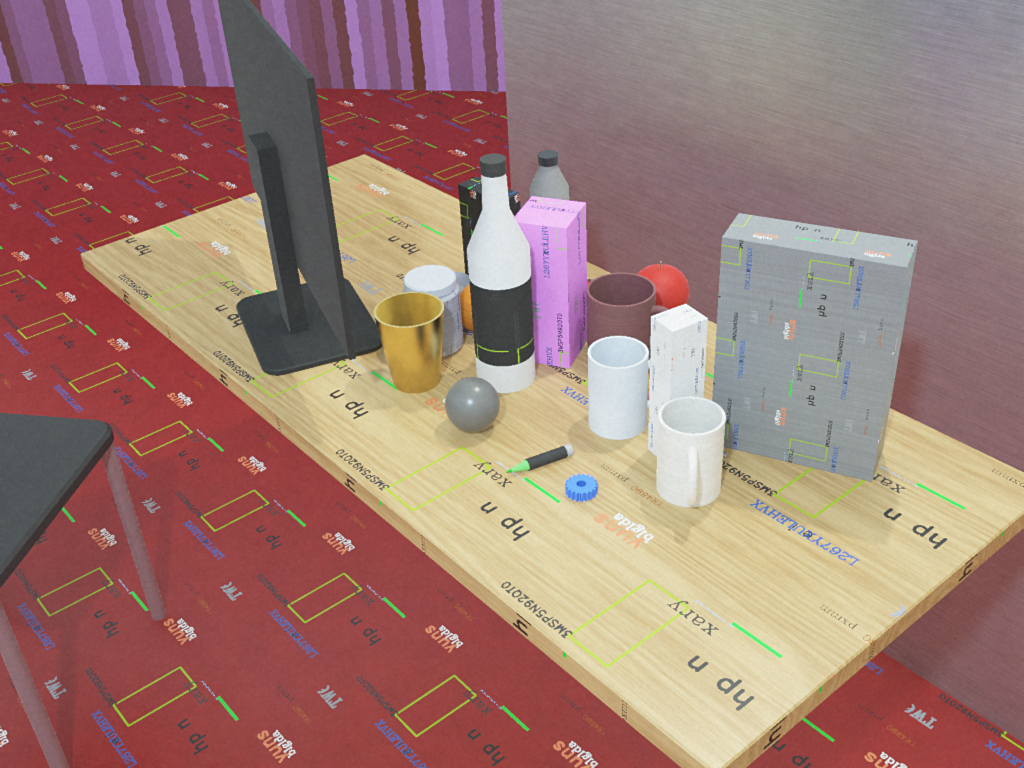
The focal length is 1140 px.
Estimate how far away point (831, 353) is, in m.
1.20
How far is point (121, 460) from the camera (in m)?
2.69
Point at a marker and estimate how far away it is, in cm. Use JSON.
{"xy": [544, 459], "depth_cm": 131.1}
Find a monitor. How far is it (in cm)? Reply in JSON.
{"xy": [291, 207], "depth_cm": 145.2}
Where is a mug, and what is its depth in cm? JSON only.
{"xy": [618, 387], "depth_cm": 131.2}
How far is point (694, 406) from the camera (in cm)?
125.4
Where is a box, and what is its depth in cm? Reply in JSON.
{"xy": [675, 361], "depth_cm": 123.1}
